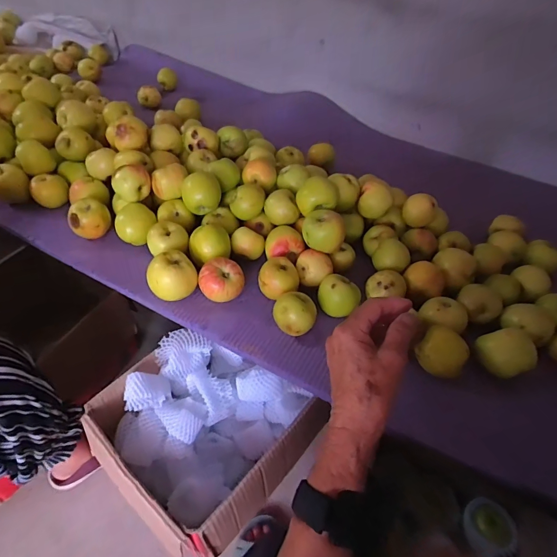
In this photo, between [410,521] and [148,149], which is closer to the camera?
[410,521]

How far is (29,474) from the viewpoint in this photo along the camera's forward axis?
1.891 ft

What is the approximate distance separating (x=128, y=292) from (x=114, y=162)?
0.258 meters

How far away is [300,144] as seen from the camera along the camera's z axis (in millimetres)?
1212

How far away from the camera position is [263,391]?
0.702 metres

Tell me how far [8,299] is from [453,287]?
993 mm

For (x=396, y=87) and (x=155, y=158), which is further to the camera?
(x=396, y=87)

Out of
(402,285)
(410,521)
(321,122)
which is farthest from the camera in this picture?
(321,122)

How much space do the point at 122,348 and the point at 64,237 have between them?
0.361 meters

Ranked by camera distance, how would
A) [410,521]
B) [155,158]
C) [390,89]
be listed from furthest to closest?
[390,89], [155,158], [410,521]

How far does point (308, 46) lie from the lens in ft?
3.295

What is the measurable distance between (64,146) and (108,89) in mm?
843

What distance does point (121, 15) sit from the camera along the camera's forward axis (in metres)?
1.259

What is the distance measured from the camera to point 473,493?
64.8 centimetres

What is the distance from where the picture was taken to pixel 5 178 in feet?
2.207

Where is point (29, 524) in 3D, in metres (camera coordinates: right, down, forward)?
(-0.470, 0.463, 0.713)

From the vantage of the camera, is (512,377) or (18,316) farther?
(18,316)

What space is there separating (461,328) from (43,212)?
738 mm

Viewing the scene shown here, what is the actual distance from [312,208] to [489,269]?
32.1cm

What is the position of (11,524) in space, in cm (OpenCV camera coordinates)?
(-50.4, 46.4, 71.2)

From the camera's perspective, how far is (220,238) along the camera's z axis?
0.587 meters

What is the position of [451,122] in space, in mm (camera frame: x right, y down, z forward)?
(377, -340, 826)

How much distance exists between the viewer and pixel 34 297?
3.129ft
